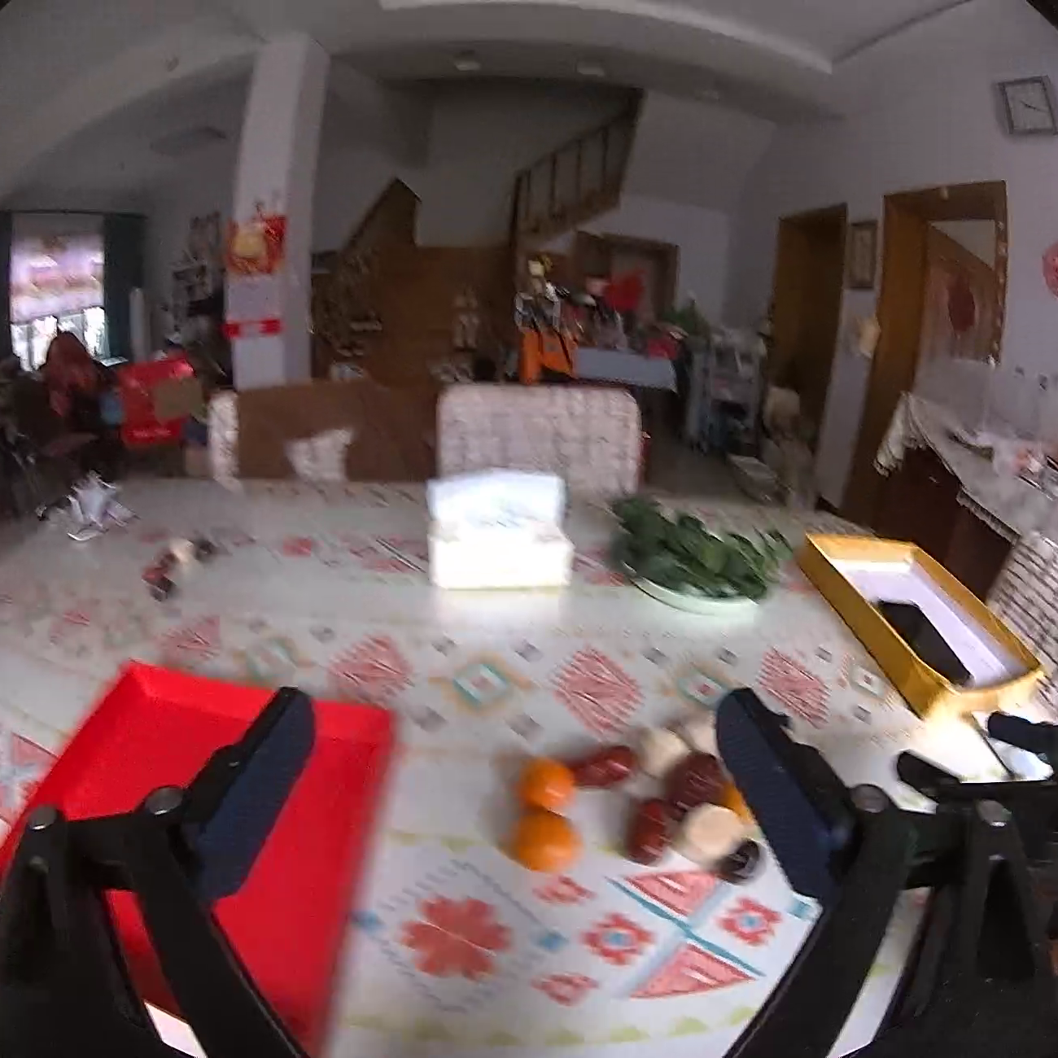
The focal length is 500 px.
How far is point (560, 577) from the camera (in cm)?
51.7
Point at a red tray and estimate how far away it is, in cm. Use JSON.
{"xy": [155, 729], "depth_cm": 28.9}
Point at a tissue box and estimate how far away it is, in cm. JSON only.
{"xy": [480, 556], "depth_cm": 49.0}
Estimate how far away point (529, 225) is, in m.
4.069
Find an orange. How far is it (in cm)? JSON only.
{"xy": [544, 842], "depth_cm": 23.0}
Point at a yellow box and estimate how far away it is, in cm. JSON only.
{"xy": [924, 688], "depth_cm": 33.0}
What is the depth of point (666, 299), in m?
4.229
